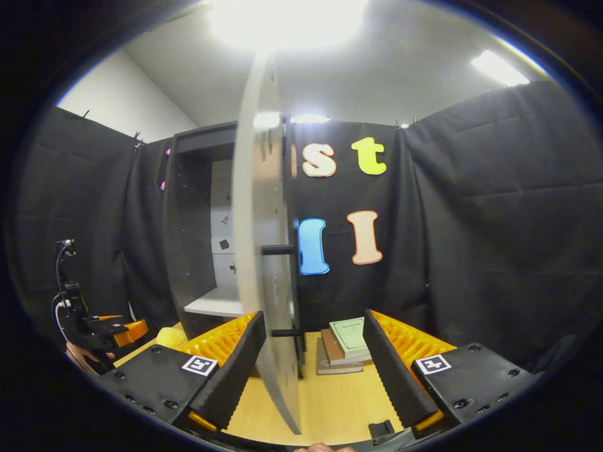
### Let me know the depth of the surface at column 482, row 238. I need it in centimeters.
I'd say 62.5 cm.

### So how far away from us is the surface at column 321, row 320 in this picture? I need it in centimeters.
I'd estimate 91.6 cm.

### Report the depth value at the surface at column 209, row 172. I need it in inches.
The depth is 30.4 in.

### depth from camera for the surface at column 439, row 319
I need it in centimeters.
Depth: 72.2 cm.

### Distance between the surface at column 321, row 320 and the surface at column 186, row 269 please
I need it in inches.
Roughly 27.6 in.

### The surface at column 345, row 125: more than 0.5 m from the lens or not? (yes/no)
Yes

